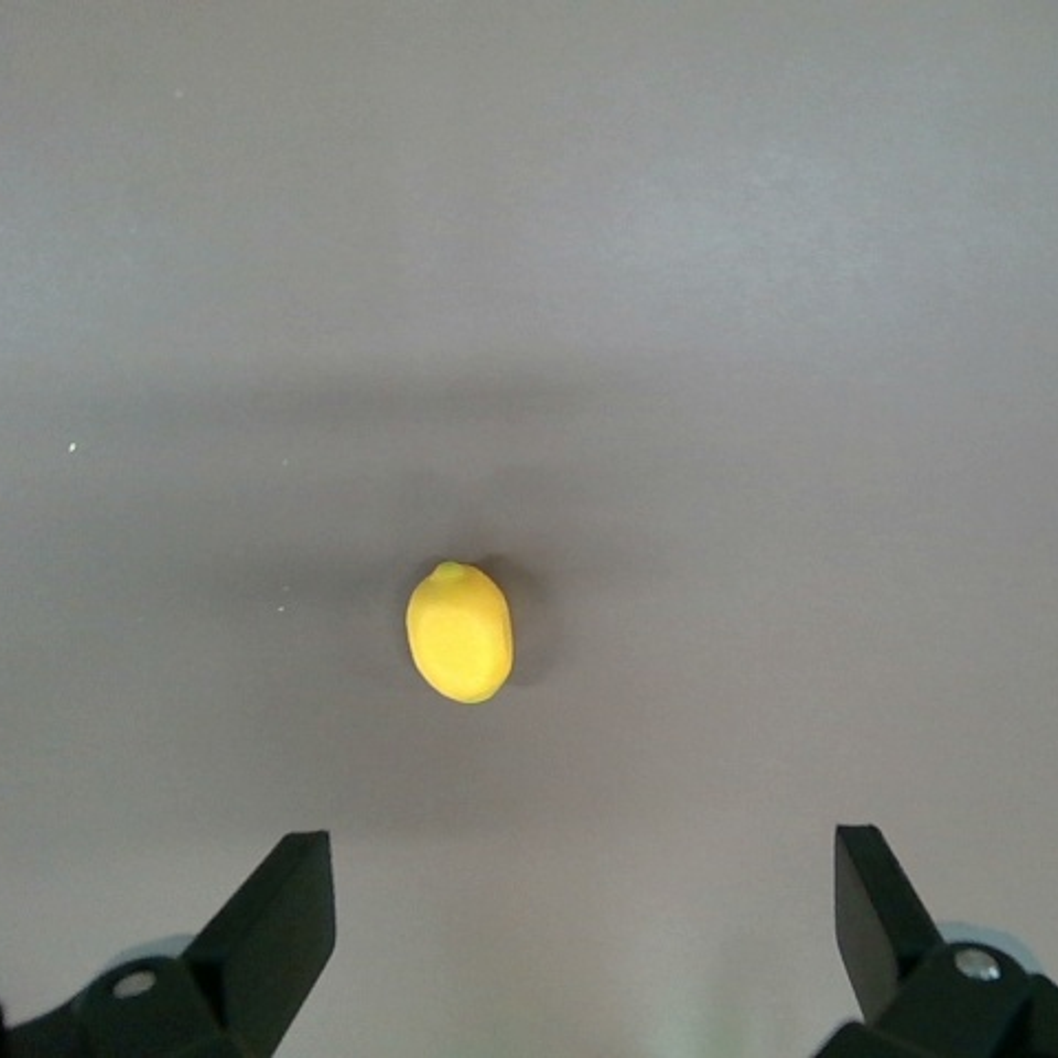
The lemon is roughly 6.1 cm across.
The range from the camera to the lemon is 51.1 cm.
